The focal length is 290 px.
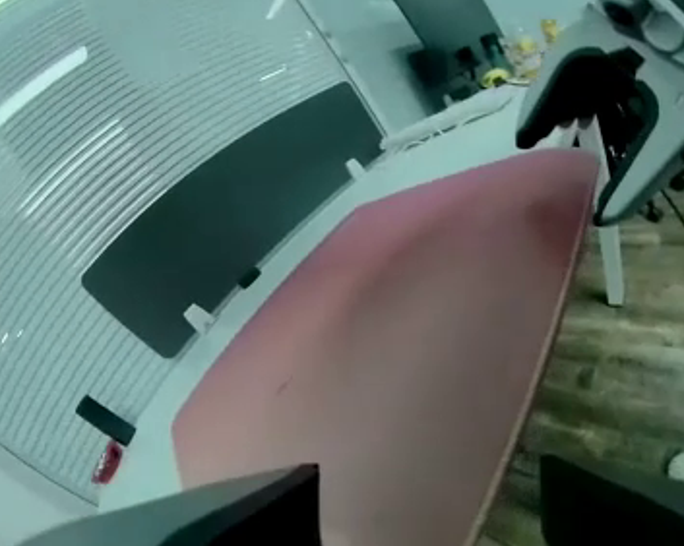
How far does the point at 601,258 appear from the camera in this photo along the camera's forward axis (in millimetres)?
931

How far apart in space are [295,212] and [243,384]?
50.6cm

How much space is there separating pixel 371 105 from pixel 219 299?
0.699 meters

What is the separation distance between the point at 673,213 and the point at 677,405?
0.977 metres

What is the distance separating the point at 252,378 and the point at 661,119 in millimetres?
352

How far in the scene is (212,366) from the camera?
0.373 m

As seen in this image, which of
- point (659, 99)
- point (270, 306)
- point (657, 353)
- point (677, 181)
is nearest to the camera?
point (659, 99)

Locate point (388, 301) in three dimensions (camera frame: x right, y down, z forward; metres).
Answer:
(0.034, 0.021, 0.216)

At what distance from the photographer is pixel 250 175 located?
26.03 inches

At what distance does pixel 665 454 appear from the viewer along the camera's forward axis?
345 millimetres

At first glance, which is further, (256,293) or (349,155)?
(349,155)

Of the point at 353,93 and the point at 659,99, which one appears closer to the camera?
the point at 659,99

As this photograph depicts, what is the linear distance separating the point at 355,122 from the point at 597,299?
1.033 metres

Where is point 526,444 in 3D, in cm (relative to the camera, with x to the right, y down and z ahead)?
(51.7, 49.7, 64.2)

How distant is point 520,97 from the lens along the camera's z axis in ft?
1.722

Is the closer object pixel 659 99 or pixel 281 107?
pixel 659 99

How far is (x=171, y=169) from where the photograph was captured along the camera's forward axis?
60.9 cm

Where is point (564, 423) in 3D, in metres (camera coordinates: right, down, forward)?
(0.625, 0.425, 0.606)

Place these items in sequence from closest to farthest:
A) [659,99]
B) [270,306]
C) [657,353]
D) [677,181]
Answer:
[659,99] < [270,306] < [657,353] < [677,181]

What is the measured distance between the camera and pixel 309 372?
210mm

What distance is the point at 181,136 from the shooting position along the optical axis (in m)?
0.619

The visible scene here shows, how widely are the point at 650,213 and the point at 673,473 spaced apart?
1.139 m

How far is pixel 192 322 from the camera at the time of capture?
57.9 cm
